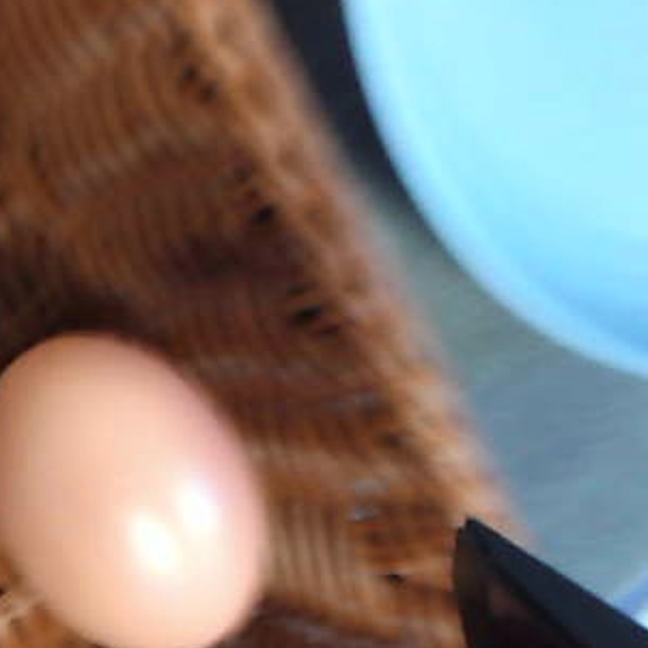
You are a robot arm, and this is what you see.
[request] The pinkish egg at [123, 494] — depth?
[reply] I'd say 6.2 inches.
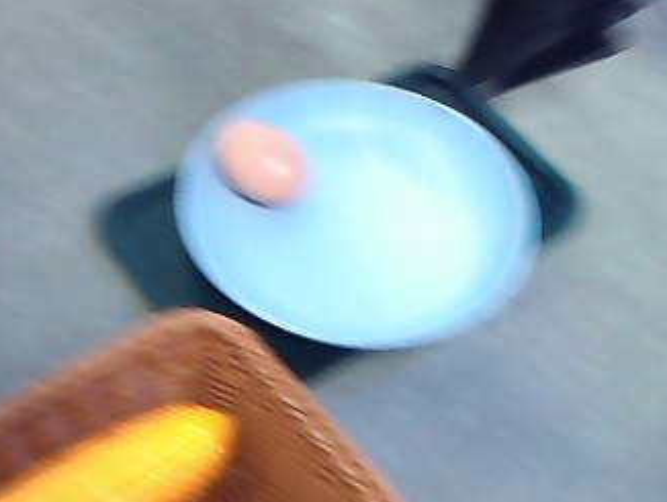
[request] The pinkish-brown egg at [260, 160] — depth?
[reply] I'd say 21.6 inches.
